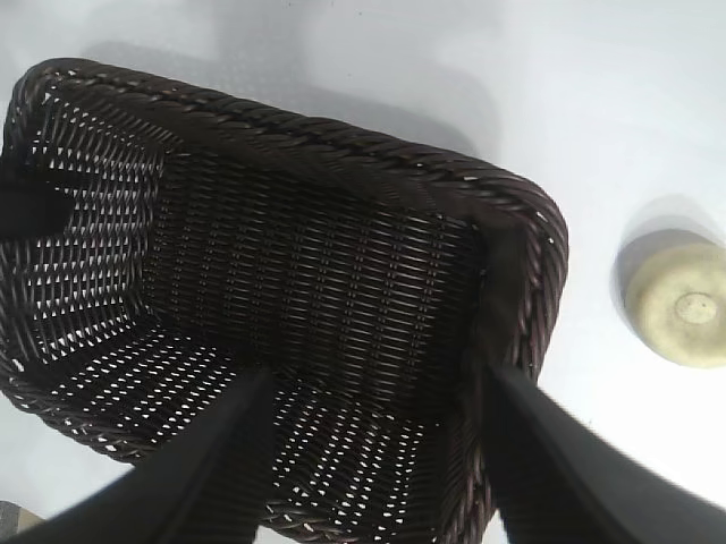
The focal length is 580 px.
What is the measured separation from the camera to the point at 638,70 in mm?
313

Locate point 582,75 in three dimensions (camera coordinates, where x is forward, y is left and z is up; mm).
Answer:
(319, -117, 100)

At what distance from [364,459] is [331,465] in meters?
0.02

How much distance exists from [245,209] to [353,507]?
0.599 ft

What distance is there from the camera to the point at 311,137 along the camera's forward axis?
24.4 centimetres

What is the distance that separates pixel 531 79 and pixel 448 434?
200 millimetres

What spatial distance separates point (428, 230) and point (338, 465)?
136 millimetres

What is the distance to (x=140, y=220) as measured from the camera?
366 millimetres

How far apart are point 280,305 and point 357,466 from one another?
0.11 metres

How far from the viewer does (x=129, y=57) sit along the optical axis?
37.9 cm

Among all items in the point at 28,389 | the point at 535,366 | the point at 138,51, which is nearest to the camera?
the point at 535,366

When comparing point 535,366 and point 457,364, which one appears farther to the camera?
point 457,364

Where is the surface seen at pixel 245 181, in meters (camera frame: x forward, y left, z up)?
(0.356, 0.074, 0.047)

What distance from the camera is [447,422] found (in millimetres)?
325

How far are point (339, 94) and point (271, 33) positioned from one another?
58mm

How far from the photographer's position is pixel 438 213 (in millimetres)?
328

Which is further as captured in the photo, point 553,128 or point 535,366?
point 553,128

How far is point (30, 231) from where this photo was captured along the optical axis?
0.982 feet

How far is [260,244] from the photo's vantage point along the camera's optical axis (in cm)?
35.6

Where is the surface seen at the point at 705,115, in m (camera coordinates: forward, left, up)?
(0.306, -0.176, 0.075)

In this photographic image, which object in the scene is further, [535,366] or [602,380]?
[602,380]

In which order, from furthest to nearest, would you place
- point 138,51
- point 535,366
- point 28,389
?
point 138,51, point 28,389, point 535,366

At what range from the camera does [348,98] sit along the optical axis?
347mm
